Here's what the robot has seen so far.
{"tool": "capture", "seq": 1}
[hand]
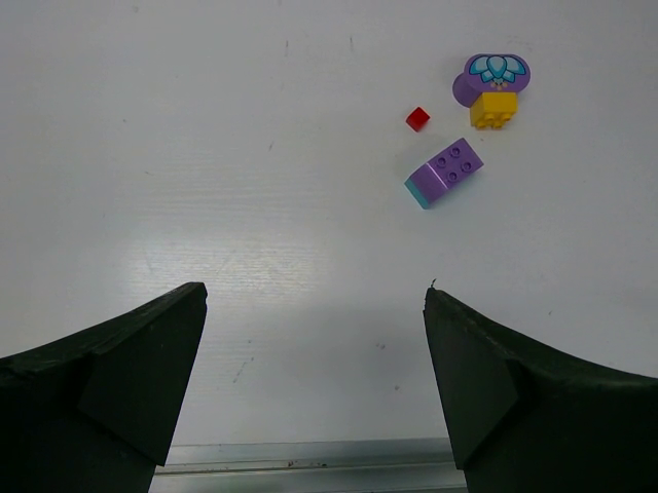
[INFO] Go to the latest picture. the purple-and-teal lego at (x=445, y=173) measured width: 3.0 cm.
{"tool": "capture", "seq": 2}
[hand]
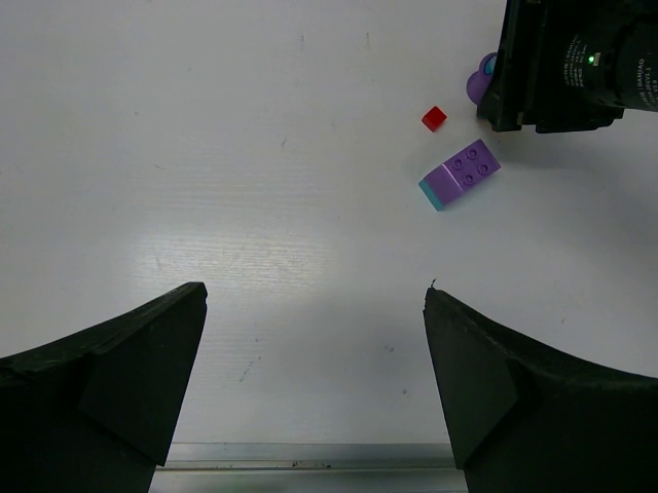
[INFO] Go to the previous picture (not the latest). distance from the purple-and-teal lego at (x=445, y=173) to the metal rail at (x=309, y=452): 27.2 cm.
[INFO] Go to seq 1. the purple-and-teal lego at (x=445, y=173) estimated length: 6.3 cm.
